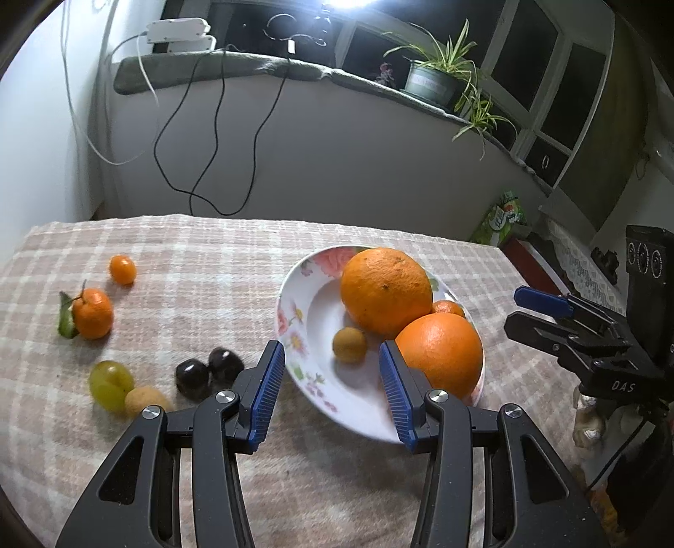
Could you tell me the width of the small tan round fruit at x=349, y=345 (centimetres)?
About 2.6 centimetres, judging by the image.
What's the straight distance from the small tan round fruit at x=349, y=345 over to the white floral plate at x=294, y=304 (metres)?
I'd say 0.048 metres.
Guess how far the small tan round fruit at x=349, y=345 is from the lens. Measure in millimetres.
The camera is 173 millimetres from the small tan round fruit at x=349, y=345.
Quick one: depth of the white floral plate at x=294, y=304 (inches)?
Its depth is about 7.2 inches.
